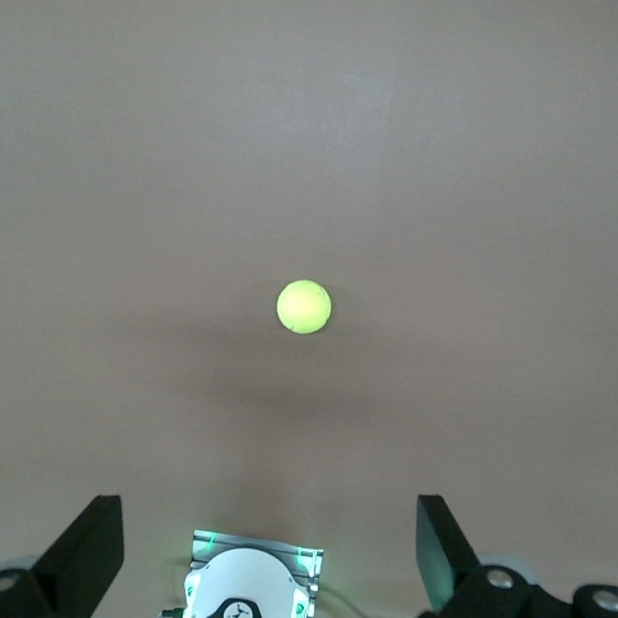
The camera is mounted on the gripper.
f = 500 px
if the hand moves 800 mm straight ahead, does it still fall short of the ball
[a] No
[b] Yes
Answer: [a] No
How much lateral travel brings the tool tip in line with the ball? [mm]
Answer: Right by 10 mm
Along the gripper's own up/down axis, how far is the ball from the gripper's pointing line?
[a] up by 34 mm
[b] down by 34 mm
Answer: [a] up by 34 mm
